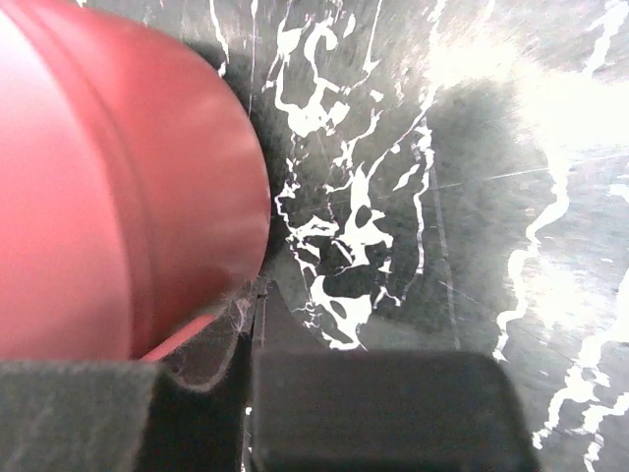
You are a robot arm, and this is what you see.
* **farther item, pixel <189, 295> vs pixel <600, 330>:** Pixel <600, 330>.
* **pixel <188, 185> ↔ pixel <600, 330> distance:** 6 in.
* **point-to-point distance pixel <205, 136>–pixel <189, 295>:** 2 in.
